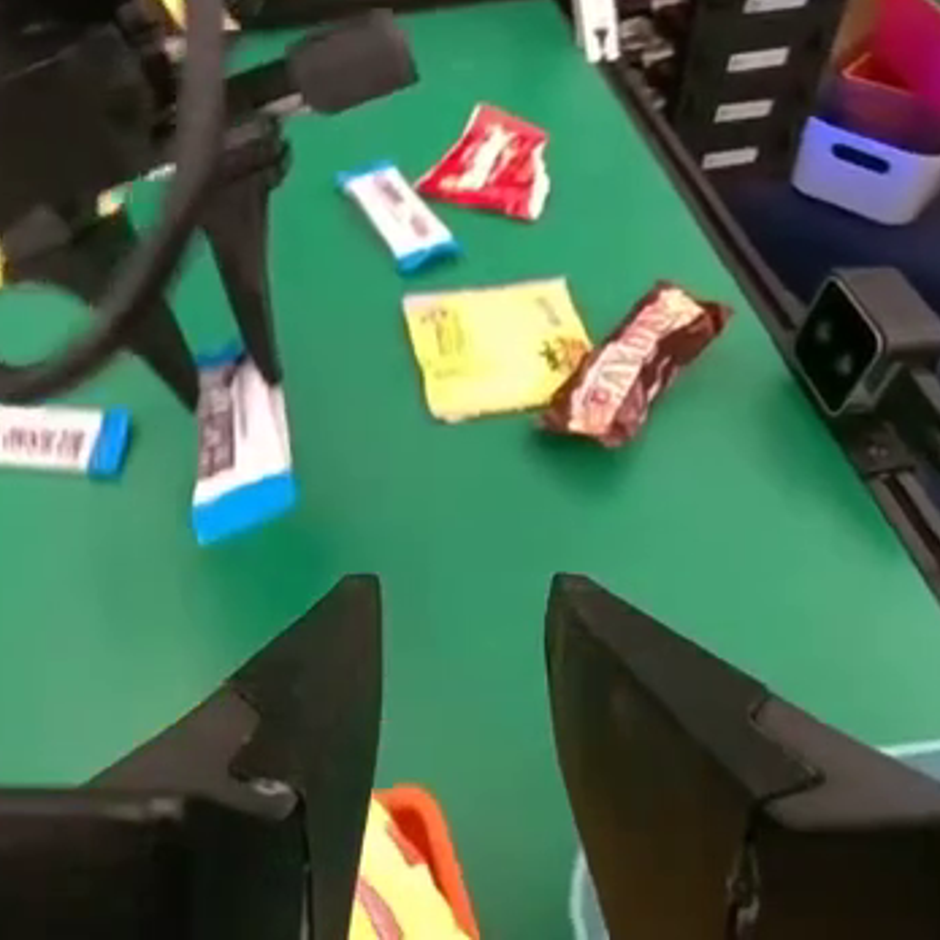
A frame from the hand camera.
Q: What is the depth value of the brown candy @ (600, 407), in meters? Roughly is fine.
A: 0.34 m.
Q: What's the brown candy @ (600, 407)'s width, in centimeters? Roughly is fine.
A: 3 cm.
